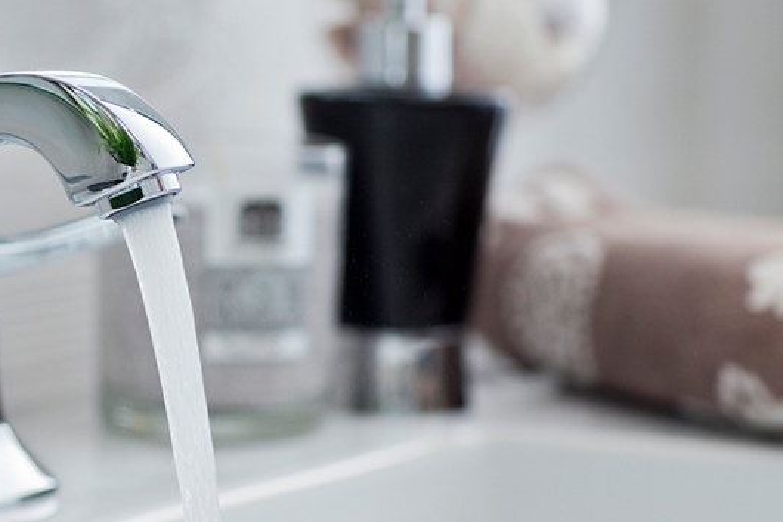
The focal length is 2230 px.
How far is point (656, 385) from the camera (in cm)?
90.9
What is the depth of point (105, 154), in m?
0.589
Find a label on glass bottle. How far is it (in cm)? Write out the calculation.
Pixel: (254, 283)
Opposite edges: (248, 361), (260, 197)
Size in the image = √((260 - 248)² + (361 - 197)²) = 164 px
Real size ≈ 6.1 cm
Distance from the camera = focal length · real size / size in the image = 2230 · 6.1 / 164 = 82.9 cm
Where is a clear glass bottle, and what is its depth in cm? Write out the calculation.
Pixel: (240, 295)
Opposite edges: (166, 436), (308, 147)
Size in the image = √((308 - 166)² + (436 - 147)²) = 322 px
Real size ≈ 12.1 cm
Distance from the camera = focal length · real size / size in the image = 2230 · 12.1 / 322 = 83.8 cm
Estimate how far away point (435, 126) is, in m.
0.883
